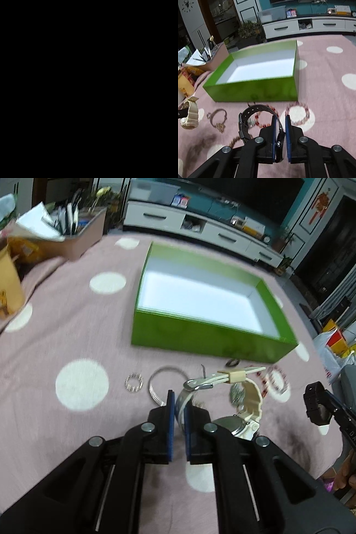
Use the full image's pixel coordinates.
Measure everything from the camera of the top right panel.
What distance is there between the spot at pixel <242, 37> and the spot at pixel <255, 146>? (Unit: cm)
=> 217.6 cm
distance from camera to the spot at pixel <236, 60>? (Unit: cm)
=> 45.2 cm
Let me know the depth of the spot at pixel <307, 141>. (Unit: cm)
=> 6.7 cm
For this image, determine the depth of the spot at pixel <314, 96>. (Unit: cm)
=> 23.7 cm
